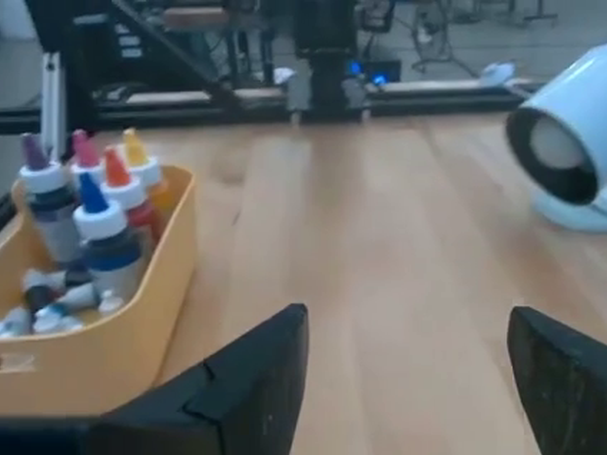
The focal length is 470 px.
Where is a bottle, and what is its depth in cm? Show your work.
Location: (50, 198)
Endpoints: (25, 134), (77, 266)
Apparent span = sqrt((77 - 25)^2 + (266 - 134)^2) = 142 px
Real span: about 10.2 cm
Depth = focal length * real span / apparent span = 470 * 10.2 / 142 = 33.8 cm
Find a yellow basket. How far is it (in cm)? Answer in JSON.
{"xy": [95, 365], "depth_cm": 24.0}
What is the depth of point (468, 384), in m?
0.29
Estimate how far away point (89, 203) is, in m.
0.28
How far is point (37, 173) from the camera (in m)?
0.33
